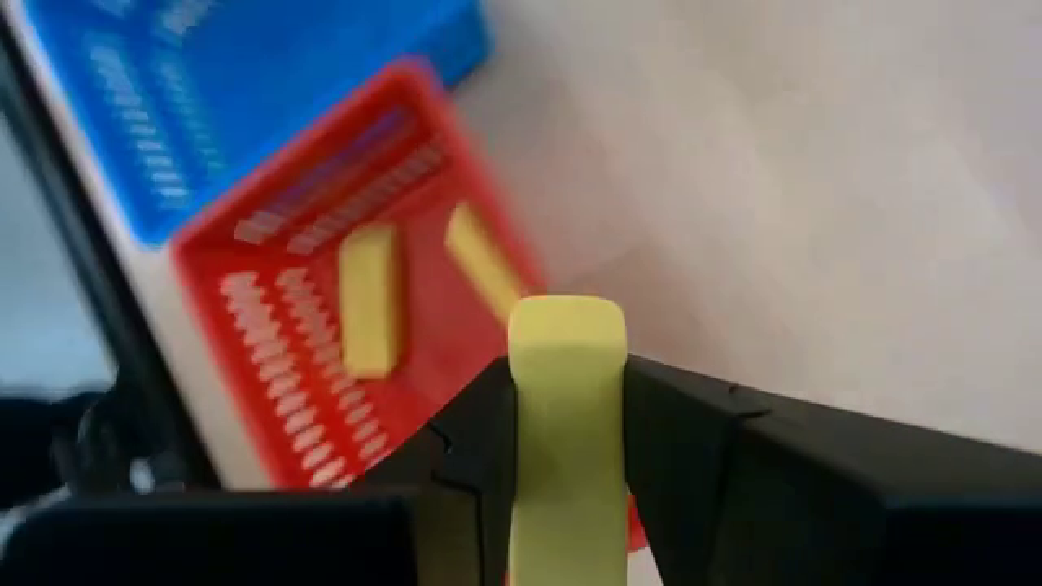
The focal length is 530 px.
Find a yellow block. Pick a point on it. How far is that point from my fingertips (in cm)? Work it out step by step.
Where the fingertips would meet: at (569, 380), depth ≈ 10.9 cm
Yellow block: at (370, 271), depth ≈ 20.5 cm
Ahead = object depth - fingertip depth = 20.5 - 10.9 = 9.6 cm
Right of the fingertips ≈ -6.8 cm
Down from the fingertips ≈ -2.6 cm
Distance = √(ahead² + right² + down²) = √(9.6² + (-6.8)² + (-2.6)²) = 12.0 cm
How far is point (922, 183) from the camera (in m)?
0.161
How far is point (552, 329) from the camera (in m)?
0.095
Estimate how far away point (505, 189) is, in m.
0.201
